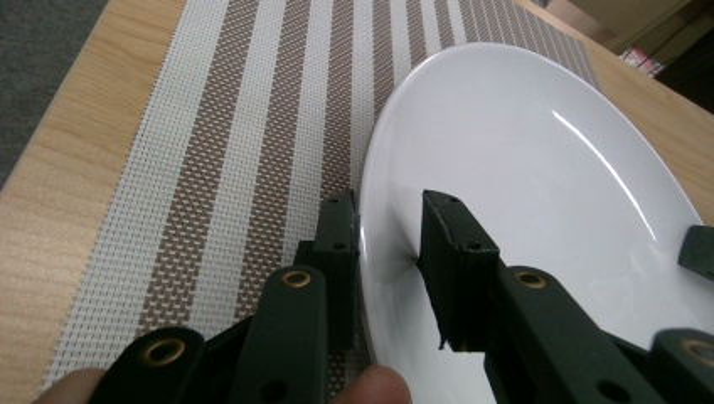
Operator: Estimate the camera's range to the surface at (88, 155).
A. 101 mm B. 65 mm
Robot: A
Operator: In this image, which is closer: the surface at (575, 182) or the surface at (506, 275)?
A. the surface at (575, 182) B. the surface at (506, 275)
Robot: B
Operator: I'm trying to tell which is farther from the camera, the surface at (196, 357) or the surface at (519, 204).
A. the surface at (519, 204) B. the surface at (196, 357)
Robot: A
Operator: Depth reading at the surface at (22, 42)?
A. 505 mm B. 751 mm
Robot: B
